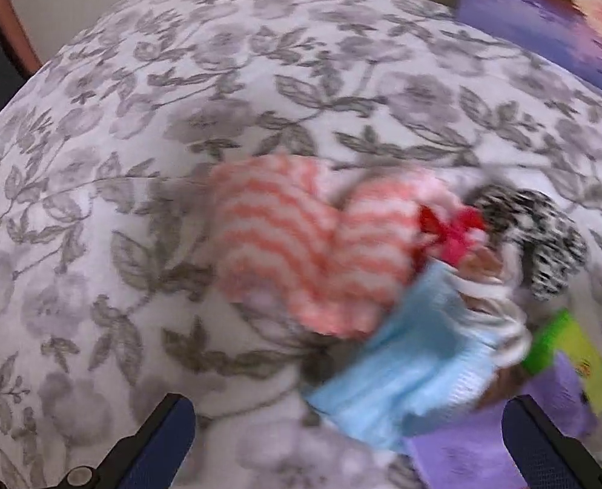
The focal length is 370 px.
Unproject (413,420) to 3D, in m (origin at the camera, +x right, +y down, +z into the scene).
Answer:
(0.049, 0.077, 0.145)

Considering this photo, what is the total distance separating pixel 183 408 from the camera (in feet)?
0.326

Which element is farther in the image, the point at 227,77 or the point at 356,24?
the point at 356,24

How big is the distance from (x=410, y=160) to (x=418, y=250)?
0.097 m

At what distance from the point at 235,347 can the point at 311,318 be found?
0.055 metres

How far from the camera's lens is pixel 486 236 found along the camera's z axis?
18.6 centimetres

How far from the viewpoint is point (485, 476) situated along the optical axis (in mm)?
125

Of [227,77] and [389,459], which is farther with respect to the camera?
[227,77]

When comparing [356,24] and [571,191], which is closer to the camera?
[571,191]

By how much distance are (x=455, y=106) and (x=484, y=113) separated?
2.5cm

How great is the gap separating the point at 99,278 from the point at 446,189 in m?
0.229

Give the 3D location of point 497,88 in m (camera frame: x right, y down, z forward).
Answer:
(0.167, -0.145, 0.277)

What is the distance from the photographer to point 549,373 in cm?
13.4

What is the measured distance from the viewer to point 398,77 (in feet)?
0.942

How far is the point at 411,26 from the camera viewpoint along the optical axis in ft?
1.070

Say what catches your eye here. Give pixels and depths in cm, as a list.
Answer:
- light blue cloth [402, 367]: 13.7 cm
- black-and-white scrunchie [535, 233]: 17.3 cm
- pink striped cloth [299, 246]: 17.2 cm
- floral tablecloth [166, 167]: 26.5 cm
- purple pouch [475, 457]: 12.4 cm

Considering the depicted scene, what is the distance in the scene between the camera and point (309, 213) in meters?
0.191

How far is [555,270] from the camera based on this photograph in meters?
0.166
